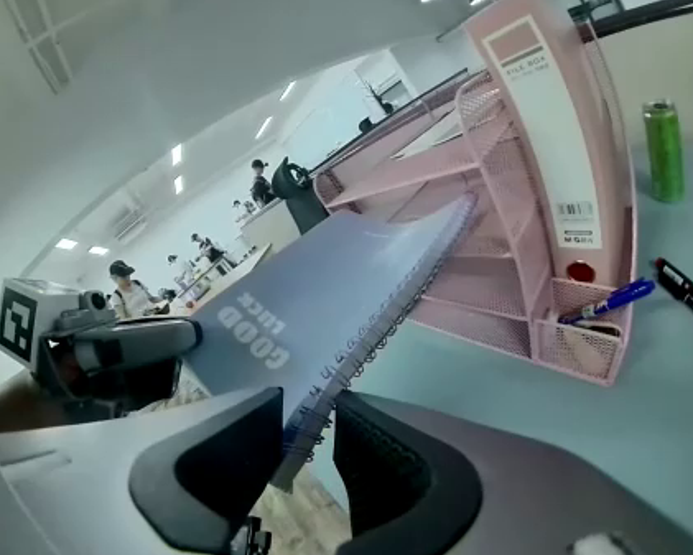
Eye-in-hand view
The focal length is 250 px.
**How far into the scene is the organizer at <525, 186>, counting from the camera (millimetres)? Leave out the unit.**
188

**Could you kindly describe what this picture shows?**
The picture shows a black-jawed gripper near a spiral-bound notebook and a pink mesh organizer containing a file box and pens, with several people in a bright room in the background.

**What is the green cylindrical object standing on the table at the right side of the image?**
It appears to be a beverage can.

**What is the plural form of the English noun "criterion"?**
Criteria

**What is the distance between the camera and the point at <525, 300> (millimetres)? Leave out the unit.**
203

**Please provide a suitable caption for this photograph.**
A gripper holds a spiral-bound notebook beside a pink mesh desk organizer.

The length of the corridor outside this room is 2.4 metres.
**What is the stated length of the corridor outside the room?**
The corridor is stated to be 2.4 metres long.

